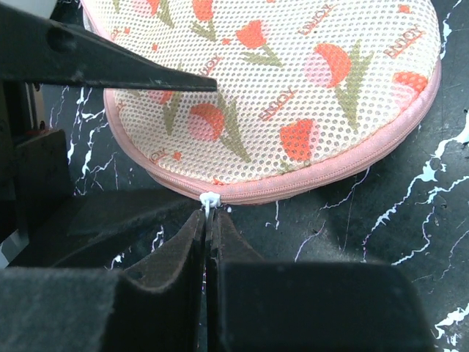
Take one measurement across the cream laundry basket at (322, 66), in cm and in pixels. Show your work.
True size: about 17.5 cm
Opposite edges: (105, 101), (431, 101)
Size in pixels = 431 - 105 = 326 px
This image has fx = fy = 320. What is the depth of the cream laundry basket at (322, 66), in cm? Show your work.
Depth = focal length * true size / size in pixels = 320 * 17.5 / 326 = 17.2 cm
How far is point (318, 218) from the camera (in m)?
0.224
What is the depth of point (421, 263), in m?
0.192
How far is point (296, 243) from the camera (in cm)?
23.3
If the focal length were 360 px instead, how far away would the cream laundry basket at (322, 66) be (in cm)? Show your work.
Depth = focal length * true size / size in pixels = 360 * 17.5 / 326 = 19.3 cm
